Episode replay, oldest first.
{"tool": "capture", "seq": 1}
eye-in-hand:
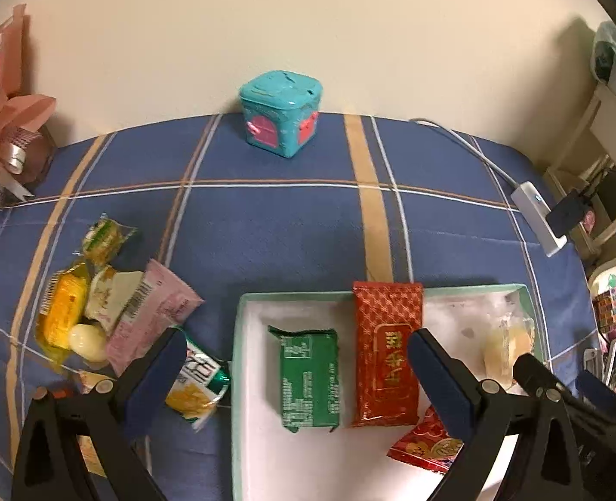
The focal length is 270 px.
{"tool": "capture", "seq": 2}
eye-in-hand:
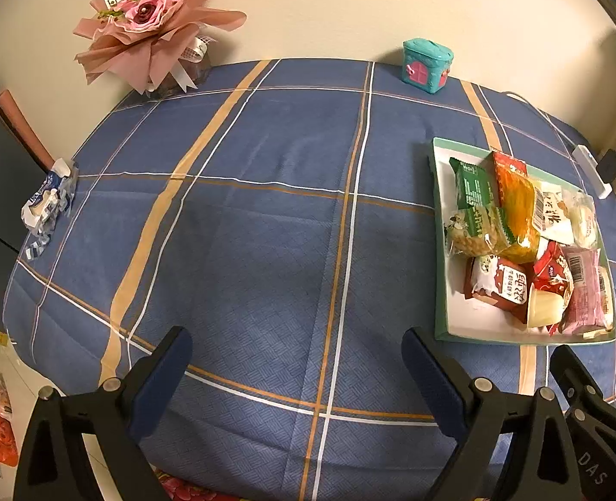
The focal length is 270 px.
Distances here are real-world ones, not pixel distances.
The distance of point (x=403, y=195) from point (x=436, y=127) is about 0.155 m.
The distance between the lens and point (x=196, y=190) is 0.301 m.
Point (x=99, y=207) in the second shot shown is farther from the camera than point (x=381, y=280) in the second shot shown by 0.082 m.
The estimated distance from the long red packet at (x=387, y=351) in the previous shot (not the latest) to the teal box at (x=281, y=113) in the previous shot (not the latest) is 0.246 m.
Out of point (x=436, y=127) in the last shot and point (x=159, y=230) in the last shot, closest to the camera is point (x=159, y=230) in the last shot.
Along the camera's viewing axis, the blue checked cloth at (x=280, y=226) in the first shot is 0.258 m out.
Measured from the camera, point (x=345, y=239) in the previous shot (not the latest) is 0.256 m away.
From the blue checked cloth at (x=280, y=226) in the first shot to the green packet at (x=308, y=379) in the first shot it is 0.147 m.
